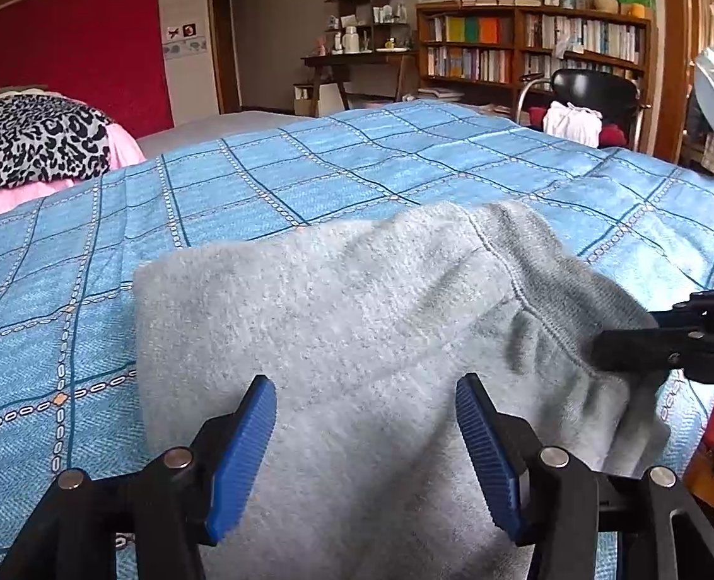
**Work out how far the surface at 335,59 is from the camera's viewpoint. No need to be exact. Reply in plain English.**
The camera sees the surface at 335,59 at a depth of 293 cm.

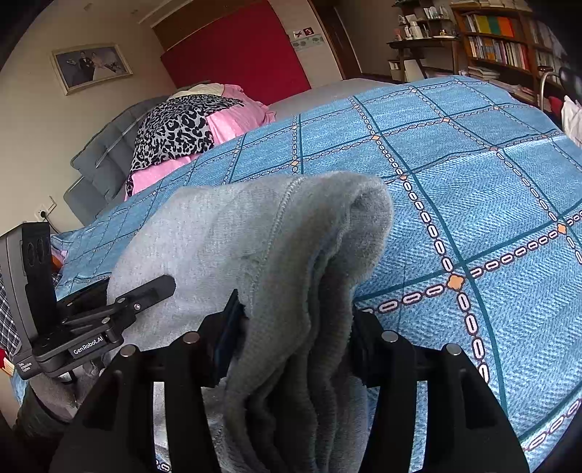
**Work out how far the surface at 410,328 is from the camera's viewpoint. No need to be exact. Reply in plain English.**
The camera sees the surface at 410,328 at a depth of 11 cm.

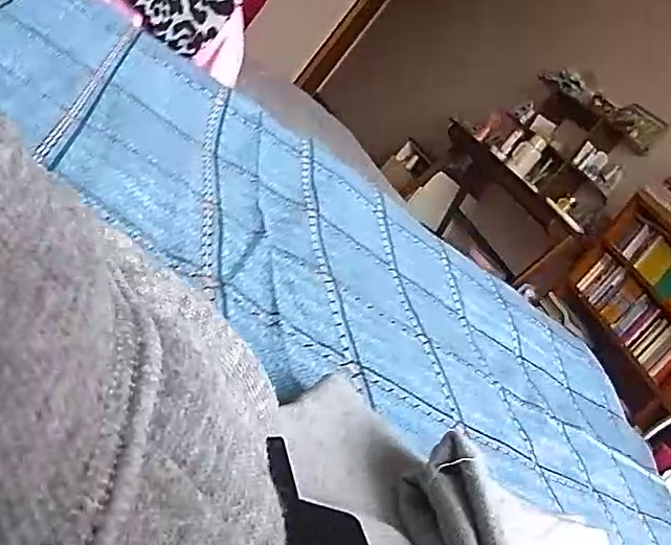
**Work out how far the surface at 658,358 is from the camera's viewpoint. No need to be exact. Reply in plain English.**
The camera sees the surface at 658,358 at a depth of 246 cm.

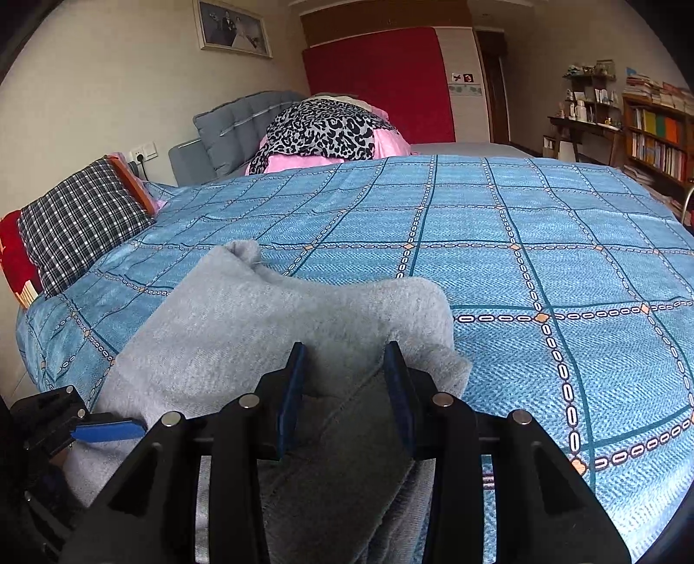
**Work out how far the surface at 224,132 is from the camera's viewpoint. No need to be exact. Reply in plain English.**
The camera sees the surface at 224,132 at a depth of 125 cm.

